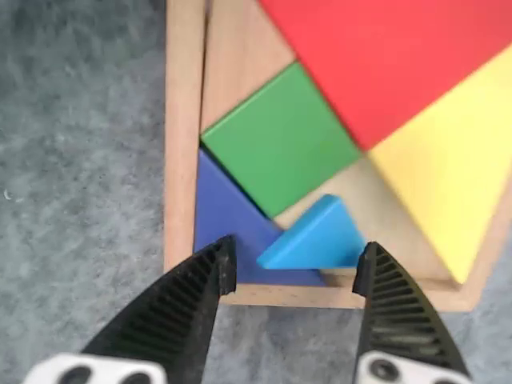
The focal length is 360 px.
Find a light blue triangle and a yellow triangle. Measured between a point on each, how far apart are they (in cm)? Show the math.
Light blue triangle: at (316, 235), depth: about 12.6 cm
Yellow triangle: at (444, 177), depth: about 12.5 cm
Offset in the image plane: about 4.8 cm
Depth offset = 12.6 - 12.5 = 0.1 cm
Total distance = sqrt(offset in the image plane^2 + depth offset^2) = sqrt(4.8^2 + 0.1^2) = 4.8 cm
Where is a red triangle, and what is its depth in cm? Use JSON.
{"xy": [400, 56], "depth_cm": 10.8}
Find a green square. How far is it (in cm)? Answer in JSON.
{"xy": [280, 144], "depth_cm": 11.4}
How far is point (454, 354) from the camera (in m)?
0.078
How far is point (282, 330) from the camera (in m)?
0.153
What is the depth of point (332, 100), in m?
0.110
